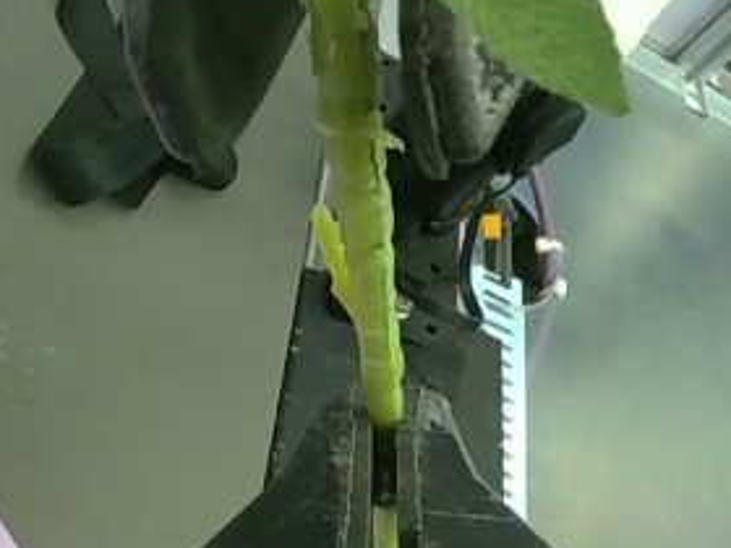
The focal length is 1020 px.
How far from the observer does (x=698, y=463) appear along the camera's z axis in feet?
1.842

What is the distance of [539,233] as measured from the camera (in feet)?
1.962

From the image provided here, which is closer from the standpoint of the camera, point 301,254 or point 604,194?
point 301,254

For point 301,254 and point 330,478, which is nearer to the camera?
point 330,478

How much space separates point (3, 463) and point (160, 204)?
14.7 centimetres

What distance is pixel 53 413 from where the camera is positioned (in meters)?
0.382

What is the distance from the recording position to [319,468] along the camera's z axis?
111 mm

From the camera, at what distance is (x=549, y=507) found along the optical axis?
0.483 metres

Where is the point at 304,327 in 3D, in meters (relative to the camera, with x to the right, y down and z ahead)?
(-0.028, 0.025, 0.469)

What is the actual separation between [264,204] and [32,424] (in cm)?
17.1

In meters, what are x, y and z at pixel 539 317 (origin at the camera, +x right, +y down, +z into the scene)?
(0.095, 0.024, 0.559)

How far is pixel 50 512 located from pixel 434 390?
0.190 m

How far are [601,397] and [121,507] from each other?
0.278 m

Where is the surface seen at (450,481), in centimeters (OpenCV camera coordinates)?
(0.9, 2.2, 10.6)

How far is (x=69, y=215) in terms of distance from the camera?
1.430ft

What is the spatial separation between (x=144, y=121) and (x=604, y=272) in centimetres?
29.5

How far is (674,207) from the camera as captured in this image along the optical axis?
70.1 cm

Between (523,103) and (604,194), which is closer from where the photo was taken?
(523,103)

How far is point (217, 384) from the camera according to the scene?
16.85 inches

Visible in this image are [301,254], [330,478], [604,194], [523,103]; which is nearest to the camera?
[330,478]

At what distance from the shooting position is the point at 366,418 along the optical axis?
130 mm

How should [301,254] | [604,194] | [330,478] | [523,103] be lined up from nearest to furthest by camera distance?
[330,478], [523,103], [301,254], [604,194]

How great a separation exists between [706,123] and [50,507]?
0.615 m
